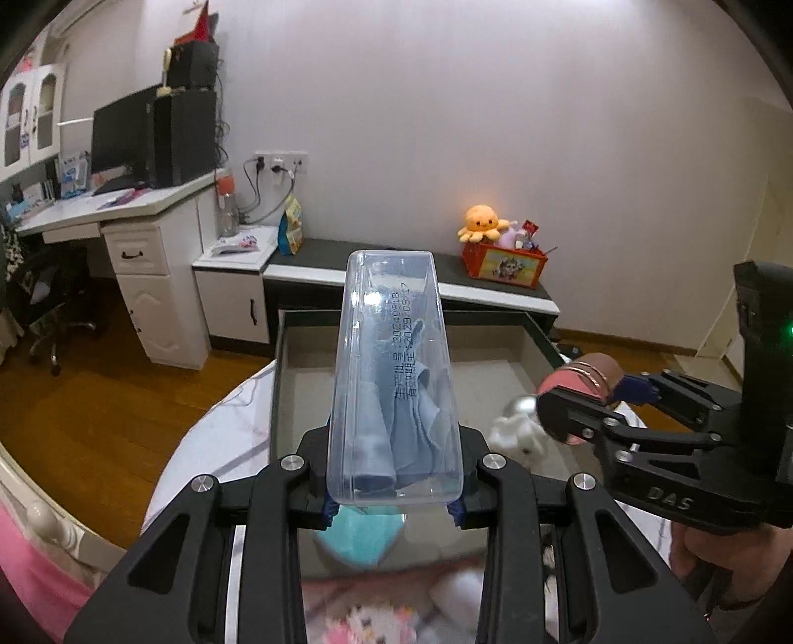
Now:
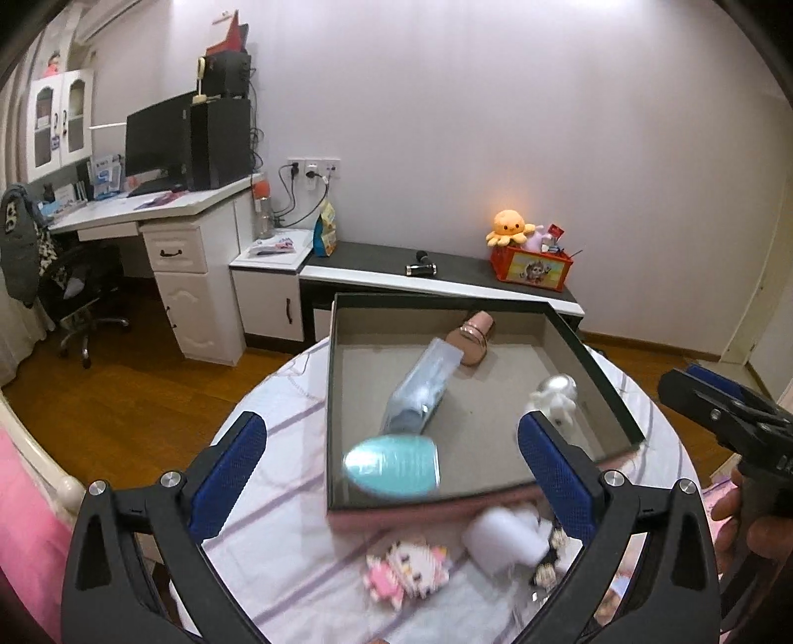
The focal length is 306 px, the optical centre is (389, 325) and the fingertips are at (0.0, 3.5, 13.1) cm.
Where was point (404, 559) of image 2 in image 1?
[366, 623]
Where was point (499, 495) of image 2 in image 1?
[467, 558]
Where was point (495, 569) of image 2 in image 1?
[467, 626]
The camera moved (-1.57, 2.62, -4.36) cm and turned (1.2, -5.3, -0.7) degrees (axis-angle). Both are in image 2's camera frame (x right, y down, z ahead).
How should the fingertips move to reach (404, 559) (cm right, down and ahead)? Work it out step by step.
Match in image 1: (366, 623)
Lens distortion: too large to triangulate
Estimated depth ≈ 15.5 cm
Right of the camera ≈ 1.0 cm
Down from the camera ≈ 15.1 cm
From the fingertips = (right, down, depth) - fingertips = (1.0, 15.1, 15.5) - (0.0, 3.5, 13.1) = (1.0, 11.6, 2.4) cm
Between the fingers? no
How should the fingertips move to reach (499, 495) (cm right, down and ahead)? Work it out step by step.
Match in image 1: (467, 558)
Lens distortion: too large to triangulate
Estimated depth ≈ 17.5 cm
Right of the camera ≈ 7.5 cm
Down from the camera ≈ 11.5 cm
From the fingertips = (right, down, depth) - fingertips = (7.5, 11.5, 17.5) - (0.0, 3.5, 13.1) = (7.5, 8.0, 4.4) cm
Between the fingers? no
